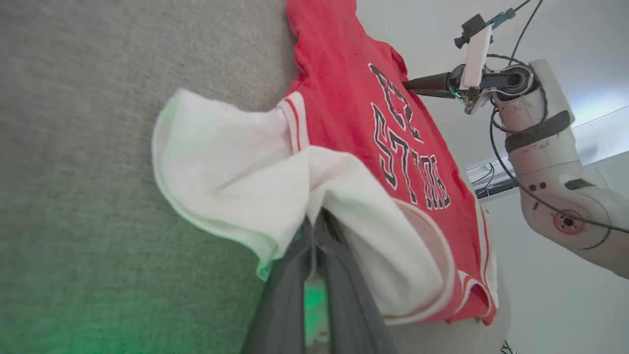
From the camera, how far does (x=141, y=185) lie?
75 millimetres

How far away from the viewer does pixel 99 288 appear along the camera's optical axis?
0.062 meters

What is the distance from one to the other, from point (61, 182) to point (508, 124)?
41.7 cm

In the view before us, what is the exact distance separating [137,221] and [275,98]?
0.081 meters

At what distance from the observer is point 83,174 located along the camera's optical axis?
0.216 feet

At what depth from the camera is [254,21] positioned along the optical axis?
132 millimetres

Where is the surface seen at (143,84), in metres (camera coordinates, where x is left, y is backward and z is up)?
(0.058, -0.083, 0.029)

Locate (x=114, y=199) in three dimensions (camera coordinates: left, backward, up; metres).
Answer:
(0.057, -0.069, -0.009)

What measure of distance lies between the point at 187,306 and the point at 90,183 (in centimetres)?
4.6

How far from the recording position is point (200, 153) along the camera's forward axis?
0.083 meters

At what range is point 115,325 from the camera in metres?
0.062

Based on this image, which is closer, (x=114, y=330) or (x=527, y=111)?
(x=114, y=330)

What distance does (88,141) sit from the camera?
0.068m

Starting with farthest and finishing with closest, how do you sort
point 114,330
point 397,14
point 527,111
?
point 397,14 > point 527,111 > point 114,330

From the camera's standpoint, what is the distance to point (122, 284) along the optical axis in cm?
6.6

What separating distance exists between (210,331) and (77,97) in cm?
8.3

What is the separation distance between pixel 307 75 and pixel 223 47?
4.5 cm

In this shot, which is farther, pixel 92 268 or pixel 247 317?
pixel 247 317

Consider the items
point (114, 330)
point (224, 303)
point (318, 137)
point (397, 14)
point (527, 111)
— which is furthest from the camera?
point (397, 14)

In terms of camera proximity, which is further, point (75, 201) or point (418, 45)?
point (418, 45)

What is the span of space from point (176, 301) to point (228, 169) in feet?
0.148

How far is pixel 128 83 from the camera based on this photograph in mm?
80

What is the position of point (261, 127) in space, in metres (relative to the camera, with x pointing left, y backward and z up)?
(0.021, -0.102, 0.018)
